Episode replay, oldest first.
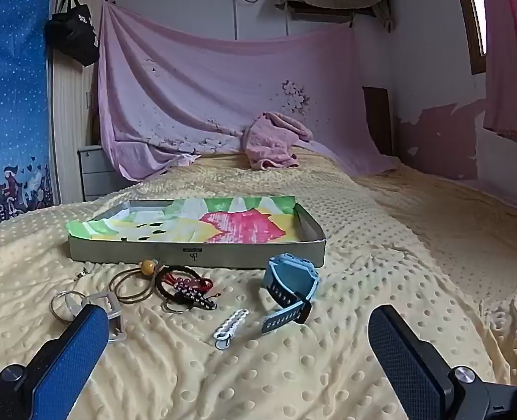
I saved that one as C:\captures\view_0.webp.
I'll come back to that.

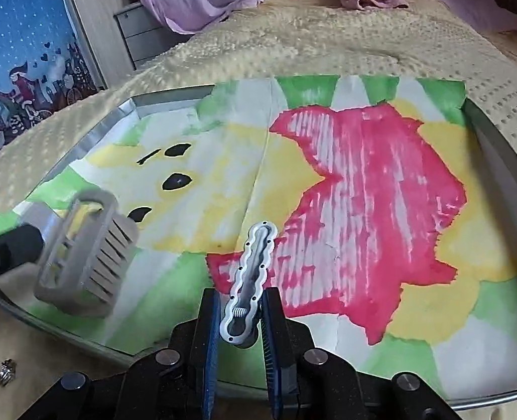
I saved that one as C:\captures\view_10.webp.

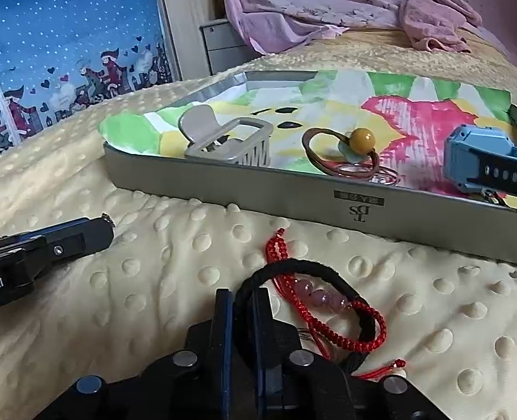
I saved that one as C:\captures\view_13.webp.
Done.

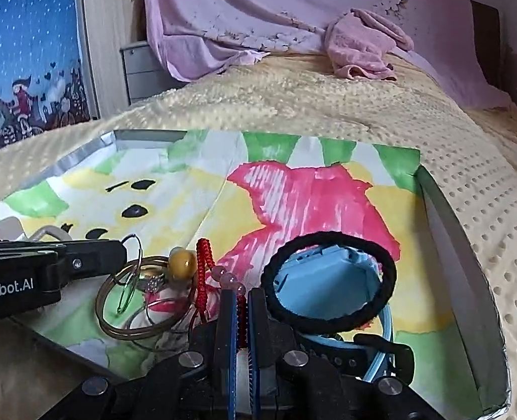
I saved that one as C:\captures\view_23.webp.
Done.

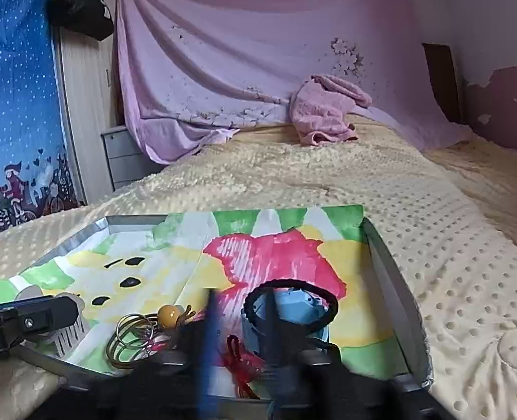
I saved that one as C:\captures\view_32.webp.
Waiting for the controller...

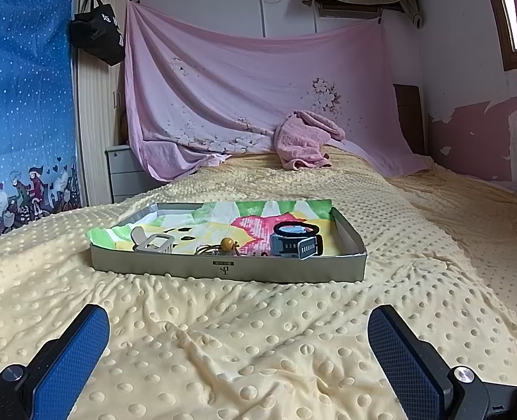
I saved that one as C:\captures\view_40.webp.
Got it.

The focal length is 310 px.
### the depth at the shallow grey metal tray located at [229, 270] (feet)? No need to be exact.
From where the picture was taken, the shallow grey metal tray located at [229, 270] is about 1 foot away.

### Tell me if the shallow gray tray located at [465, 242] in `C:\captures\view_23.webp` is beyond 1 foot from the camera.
no

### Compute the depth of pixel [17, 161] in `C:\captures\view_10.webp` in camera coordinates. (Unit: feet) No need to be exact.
The distance from the camera to pixel [17, 161] in `C:\captures\view_10.webp` comes out to 1 foot.

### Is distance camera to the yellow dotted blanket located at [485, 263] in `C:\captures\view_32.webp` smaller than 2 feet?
yes

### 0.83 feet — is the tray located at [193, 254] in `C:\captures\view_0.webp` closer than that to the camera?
no

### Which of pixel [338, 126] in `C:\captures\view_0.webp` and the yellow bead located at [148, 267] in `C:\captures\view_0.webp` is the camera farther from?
In terms of distance to the camera, between pixel [338, 126] in `C:\captures\view_0.webp` and the yellow bead located at [148, 267] in `C:\captures\view_0.webp` the larger belongs to pixel [338, 126] in `C:\captures\view_0.webp`.

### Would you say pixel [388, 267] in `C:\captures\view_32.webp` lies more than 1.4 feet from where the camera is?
no

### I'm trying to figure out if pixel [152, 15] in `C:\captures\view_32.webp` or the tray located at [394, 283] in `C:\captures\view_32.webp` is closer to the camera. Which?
In the comparison between pixel [152, 15] in `C:\captures\view_32.webp` and the tray located at [394, 283] in `C:\captures\view_32.webp`, the closer to the camera is the tray located at [394, 283] in `C:\captures\view_32.webp`.

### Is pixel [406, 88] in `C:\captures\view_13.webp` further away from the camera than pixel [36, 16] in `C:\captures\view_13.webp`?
no

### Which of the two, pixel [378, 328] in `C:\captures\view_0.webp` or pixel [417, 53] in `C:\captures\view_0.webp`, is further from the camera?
Seen from the camera, of pixel [378, 328] in `C:\captures\view_0.webp` and pixel [417, 53] in `C:\captures\view_0.webp` the further one is pixel [417, 53] in `C:\captures\view_0.webp`.

